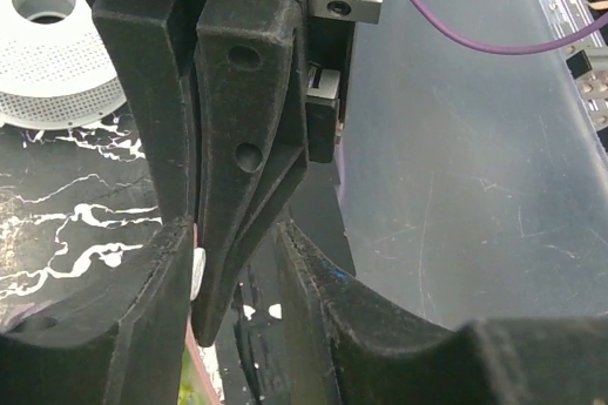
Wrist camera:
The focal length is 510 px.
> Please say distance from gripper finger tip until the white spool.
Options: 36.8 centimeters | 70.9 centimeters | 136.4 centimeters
36.8 centimeters
